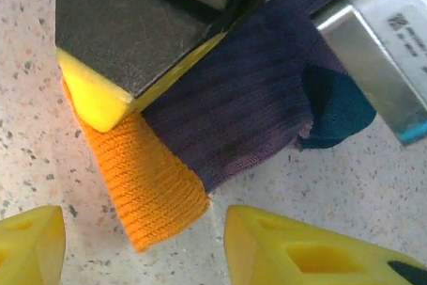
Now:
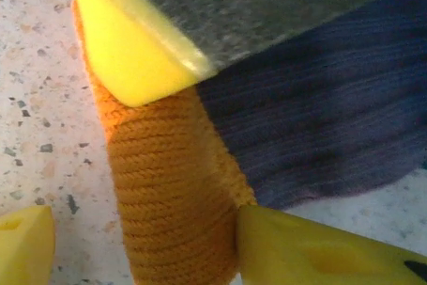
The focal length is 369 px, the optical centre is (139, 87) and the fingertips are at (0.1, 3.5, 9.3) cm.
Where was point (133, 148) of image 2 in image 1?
[111, 154]
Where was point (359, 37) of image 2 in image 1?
[236, 71]
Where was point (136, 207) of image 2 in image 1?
[119, 187]
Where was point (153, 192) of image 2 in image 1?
[127, 176]
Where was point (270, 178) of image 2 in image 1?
[203, 166]
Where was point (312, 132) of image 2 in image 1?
[221, 132]
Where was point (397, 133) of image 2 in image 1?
[271, 123]
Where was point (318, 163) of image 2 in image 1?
[229, 150]
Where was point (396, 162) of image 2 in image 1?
[274, 139]
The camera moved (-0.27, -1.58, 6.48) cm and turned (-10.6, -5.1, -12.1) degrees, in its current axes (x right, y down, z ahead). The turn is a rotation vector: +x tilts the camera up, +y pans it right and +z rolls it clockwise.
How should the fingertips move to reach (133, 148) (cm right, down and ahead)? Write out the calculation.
In image 1: (111, 154)
Lens distortion: small
With the camera's turn undone = (111, 154) rotated by (10.6, 5.1, 12.1) degrees = (138, 82)
Parallax in y = 82 - 148 = -66 px
Pixels from centre = 82 - 87 = -5 px
Depth = (focal length · move down - pixels from centre · move ahead) / parallax = (369 · (-1.58) - (-5) · 6.48) / (-66) = (-583.02 - (-32.4)) / (-66) = -550.62 / (-66) = 8.3 cm
Right of the camera = (x - centre x) · depth / focal length = (133 - 139) · 8.3 / 369 = -0.1 cm
Down from the camera = (y - centre y) · depth / focal length = (148 - 87) · 8.3 / 369 = 1.4 cm
From the fingertips = (right, down, depth) - fingertips = (-0.1, 1.4, 8.3) - (0.1, 3.5, 9.3) = (-0.2, -2.1, -1.0) cm
If I closed now, would that point be between the fingertips? no
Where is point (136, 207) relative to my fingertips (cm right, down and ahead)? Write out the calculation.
In image 1: (119, 187)
Lens distortion: small
With the camera's turn undone = (119, 187) rotated by (10.6, 5.1, 12.1) degrees = (139, 114)
Parallax in y = 114 - 207 = -93 px
Pixels from centre = 114 - 87 = 27 px
Depth = (focal length · move down - pixels from centre · move ahead) / parallax = (369 · (-1.58) - 27 · 6.48) / (-93) = (-583.02 - 174.96) / (-93) = -757.98 / (-93) = 8.2 cm
Right of the camera = (x - centre x) · depth / focal length = (136 - 139) · 8.2 / 369 = -0.1 cm
Down from the camera = (y - centre y) · depth / focal length = (207 - 87) · 8.2 / 369 = 2.7 cm
From the fingertips = (right, down, depth) - fingertips = (-0.1, 2.7, 8.2) - (0.1, 3.5, 9.3) = (-0.2, -0.8, -1.1) cm
If I closed now, would that point be between the fingertips? maybe
